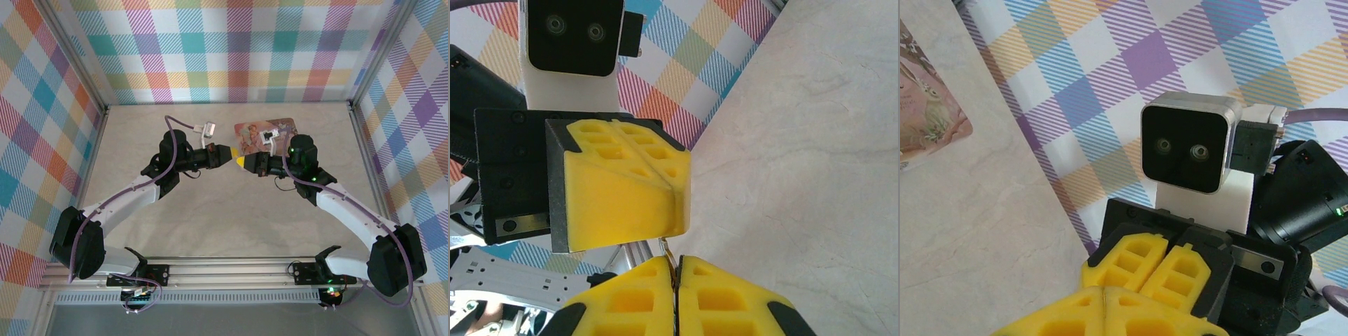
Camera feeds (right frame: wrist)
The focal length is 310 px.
How big is the sideways gap from the hand to the pink box near (900, 102), and which way (inches)? Tell me briefly.
7.9 inches to the left, approximately.
I want to point straight at the pink box near (900, 102). In my camera view, up or down? Answer in a sentence.
The answer is up.
How much does the wrist need to advance for the fingertips to be even with the pink box near (900, 102) (inches)? Tell me briefly.
Estimated 9.4 inches.
